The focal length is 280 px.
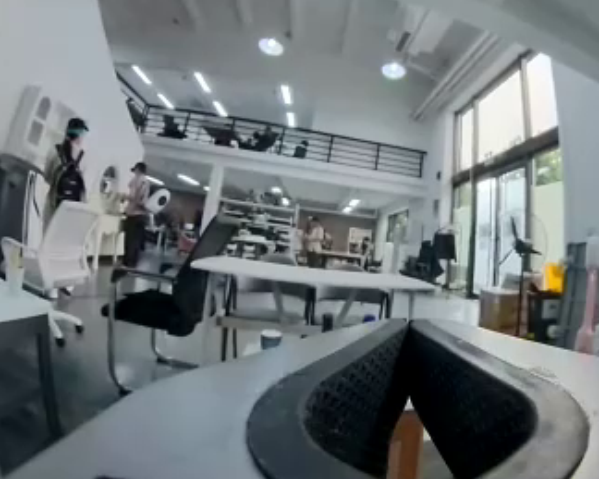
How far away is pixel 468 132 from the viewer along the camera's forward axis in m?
4.962

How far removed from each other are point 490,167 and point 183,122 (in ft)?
25.302

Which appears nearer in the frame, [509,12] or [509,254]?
[509,12]

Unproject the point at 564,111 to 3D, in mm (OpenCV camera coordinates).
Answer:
(3034, -1427, 2039)

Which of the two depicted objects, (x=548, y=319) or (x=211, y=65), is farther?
(x=211, y=65)

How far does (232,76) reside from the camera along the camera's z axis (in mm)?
6653

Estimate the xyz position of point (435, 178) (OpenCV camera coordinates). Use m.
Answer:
(3.163, -1.400, 5.941)

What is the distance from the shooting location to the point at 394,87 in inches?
250.45

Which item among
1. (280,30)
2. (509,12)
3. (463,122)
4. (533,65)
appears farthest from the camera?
(280,30)

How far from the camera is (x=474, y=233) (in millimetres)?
4581

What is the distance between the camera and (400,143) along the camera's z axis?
21.798ft

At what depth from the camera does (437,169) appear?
5860 mm

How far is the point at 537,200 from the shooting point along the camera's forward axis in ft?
9.663

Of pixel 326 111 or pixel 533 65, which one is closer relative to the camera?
pixel 533 65

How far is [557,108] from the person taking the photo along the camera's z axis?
215.4cm

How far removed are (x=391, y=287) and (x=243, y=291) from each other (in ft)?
3.424

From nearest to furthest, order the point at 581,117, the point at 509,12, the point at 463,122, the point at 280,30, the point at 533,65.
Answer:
the point at 509,12 < the point at 581,117 < the point at 533,65 < the point at 463,122 < the point at 280,30

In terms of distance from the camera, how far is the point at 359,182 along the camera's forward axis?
6.554m

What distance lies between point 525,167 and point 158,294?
4.530m

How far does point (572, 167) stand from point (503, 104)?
2454 millimetres

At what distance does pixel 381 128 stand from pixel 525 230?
4.667 m

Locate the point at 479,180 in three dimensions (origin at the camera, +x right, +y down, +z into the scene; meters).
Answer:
(3.382, -1.055, 4.465)

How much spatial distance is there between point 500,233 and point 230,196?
21.975ft
